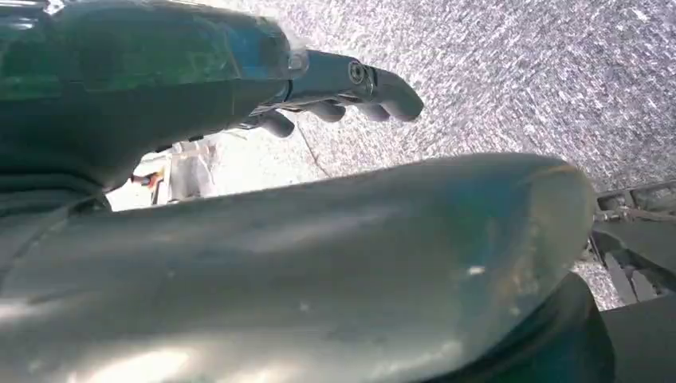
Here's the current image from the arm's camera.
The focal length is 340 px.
How far is point column 248, row 175 from where the picture was taken?
Relative to the camera, point column 248, row 175 sits at a depth of 908 mm.
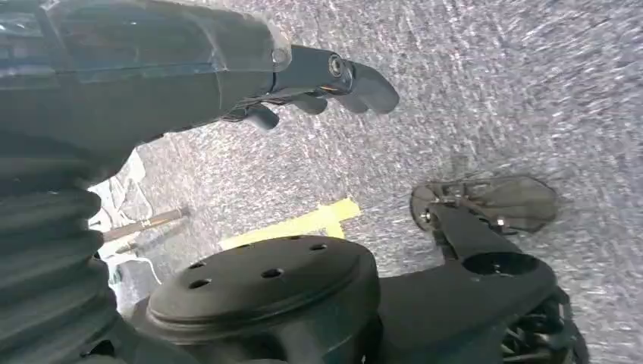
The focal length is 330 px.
How far is point column 610, row 327 from where the picture was taken?
Relative to the camera, point column 610, row 327 sits at a depth of 310 mm.
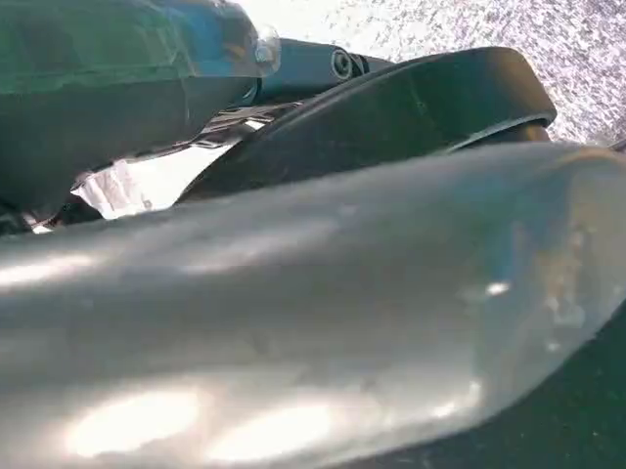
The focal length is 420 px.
How far is point column 505, row 34 from where the picture was taken?
Relative to the camera, point column 505, row 34 sits at a depth of 354 mm.
